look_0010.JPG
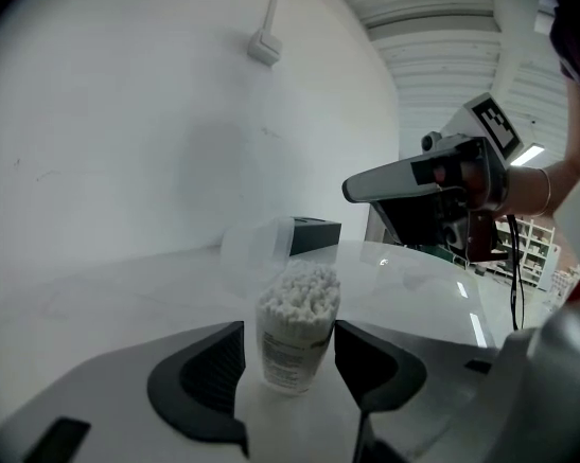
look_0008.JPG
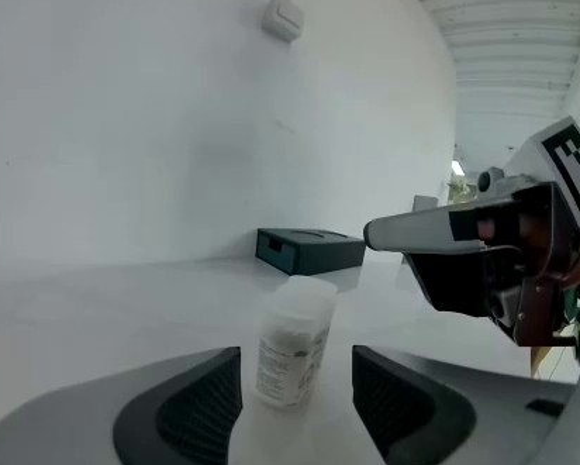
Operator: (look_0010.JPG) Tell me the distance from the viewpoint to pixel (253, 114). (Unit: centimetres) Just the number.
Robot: 37.6
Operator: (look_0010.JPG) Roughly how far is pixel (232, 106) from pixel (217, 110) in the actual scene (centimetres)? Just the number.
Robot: 4.2
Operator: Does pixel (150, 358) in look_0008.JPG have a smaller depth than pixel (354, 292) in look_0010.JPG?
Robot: yes
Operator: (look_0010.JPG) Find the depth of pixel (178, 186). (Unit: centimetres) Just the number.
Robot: 29.2
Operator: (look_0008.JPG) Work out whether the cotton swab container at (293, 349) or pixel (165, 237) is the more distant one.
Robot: pixel (165, 237)
